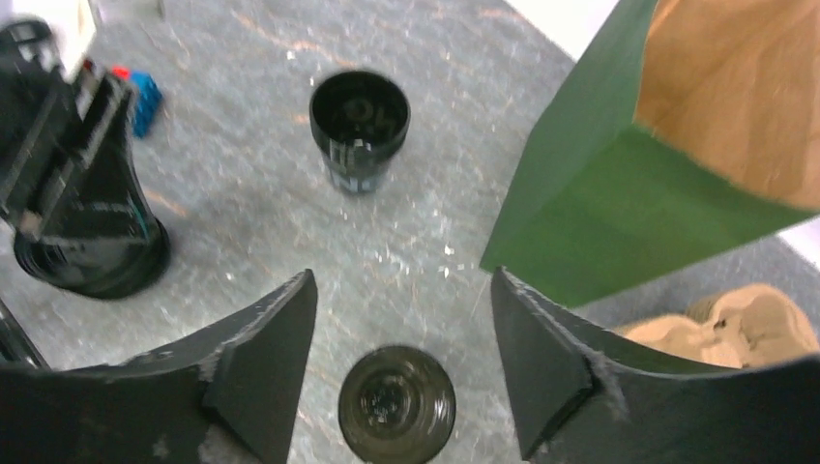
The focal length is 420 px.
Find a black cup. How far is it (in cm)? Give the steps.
Pixel: (360, 106)
Edge pixels: (328, 169), (382, 76)
Size in the image = √((382 − 328)² + (169 − 76)²) = 108 px
Physical size ≈ 10.0 cm
Depth = focal length × physical size ÷ size in the image = 420 × 10.0 ÷ 108 = 38.9 cm
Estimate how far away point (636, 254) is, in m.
0.31
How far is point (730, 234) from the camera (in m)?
0.25
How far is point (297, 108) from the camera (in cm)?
49.6
